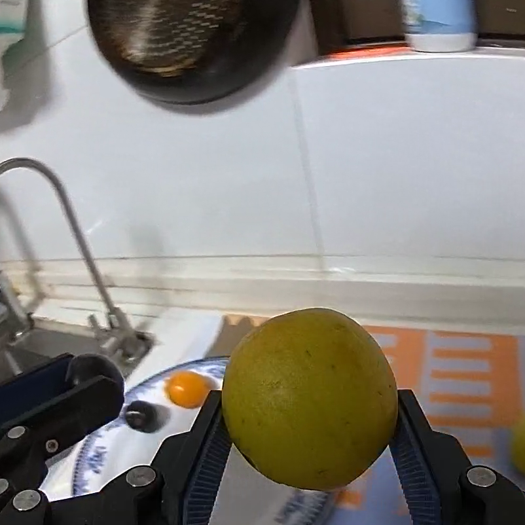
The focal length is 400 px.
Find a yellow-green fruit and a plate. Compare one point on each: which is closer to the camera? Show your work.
Yellow-green fruit: pixel (309, 400), depth ≈ 9.2 cm
Plate: pixel (262, 518), depth ≈ 22.9 cm
Comparison: 9.2 < 22.9
Answer: yellow-green fruit
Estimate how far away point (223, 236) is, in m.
0.421
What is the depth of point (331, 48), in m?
0.336
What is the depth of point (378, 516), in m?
0.226
